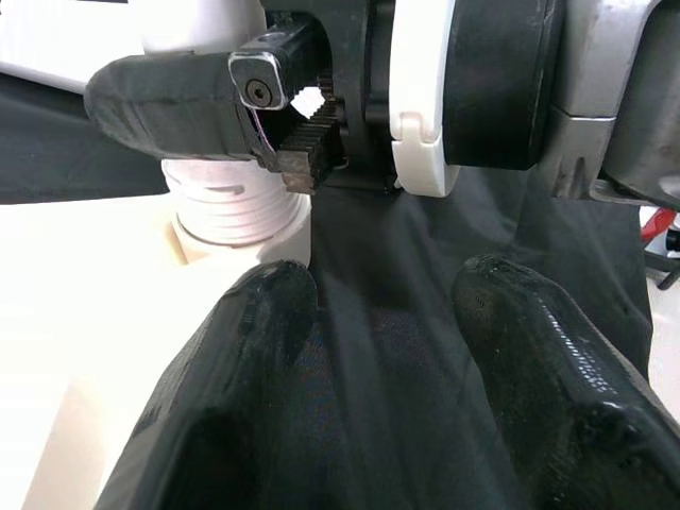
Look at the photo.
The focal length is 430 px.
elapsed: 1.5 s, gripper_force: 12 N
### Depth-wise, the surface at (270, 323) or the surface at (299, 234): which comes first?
surface at (270, 323)

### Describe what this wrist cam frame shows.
Two dark gripper fingers point in from the bottom edge, with another black and metal mechanism with a white band across the top, over black sheeting and a bright white surface with a white ridged cylindrical part.

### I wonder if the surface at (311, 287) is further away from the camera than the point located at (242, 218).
No.

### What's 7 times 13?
91

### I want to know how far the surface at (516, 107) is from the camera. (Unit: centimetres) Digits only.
8.3

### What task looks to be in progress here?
Maybe handling the white threaded part; not clear

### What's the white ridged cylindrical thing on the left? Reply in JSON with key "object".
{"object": "white plastic part with a threaded-looking neck"}

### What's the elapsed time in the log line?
1.5 s

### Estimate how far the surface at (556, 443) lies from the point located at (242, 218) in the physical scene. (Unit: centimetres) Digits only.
10.9

